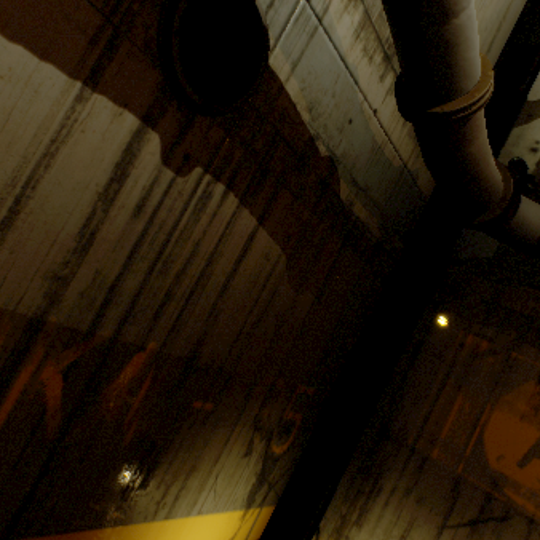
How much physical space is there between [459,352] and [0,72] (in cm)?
506

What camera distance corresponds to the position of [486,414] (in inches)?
210

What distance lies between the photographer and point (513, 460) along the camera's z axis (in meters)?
5.08

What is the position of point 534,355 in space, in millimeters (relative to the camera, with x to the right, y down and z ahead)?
(2832, 907, 5274)

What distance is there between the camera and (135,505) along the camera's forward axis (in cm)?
411

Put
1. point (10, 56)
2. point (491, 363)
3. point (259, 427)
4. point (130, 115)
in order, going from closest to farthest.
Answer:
point (10, 56), point (130, 115), point (259, 427), point (491, 363)

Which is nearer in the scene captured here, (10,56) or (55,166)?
(10,56)

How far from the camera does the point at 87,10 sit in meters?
2.53

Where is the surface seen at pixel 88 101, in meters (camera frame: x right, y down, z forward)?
(-0.92, -0.87, 2.70)

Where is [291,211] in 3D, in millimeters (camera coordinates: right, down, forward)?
(198, -493, 4279)

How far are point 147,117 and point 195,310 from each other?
1468mm

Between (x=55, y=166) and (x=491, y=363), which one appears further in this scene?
(x=491, y=363)

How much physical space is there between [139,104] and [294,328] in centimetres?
271

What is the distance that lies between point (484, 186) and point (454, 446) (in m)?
2.93

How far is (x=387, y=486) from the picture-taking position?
5.64 meters

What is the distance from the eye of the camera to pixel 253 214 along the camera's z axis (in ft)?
12.9

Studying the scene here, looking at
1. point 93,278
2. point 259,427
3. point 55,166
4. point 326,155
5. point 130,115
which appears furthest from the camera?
point 259,427

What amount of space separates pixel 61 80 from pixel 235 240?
1688 mm

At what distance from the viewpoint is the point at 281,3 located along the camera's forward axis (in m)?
3.41

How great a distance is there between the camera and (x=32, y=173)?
262cm

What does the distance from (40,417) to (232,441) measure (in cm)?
208

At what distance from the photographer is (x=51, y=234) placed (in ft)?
9.22

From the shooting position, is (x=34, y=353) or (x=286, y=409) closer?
(x=34, y=353)
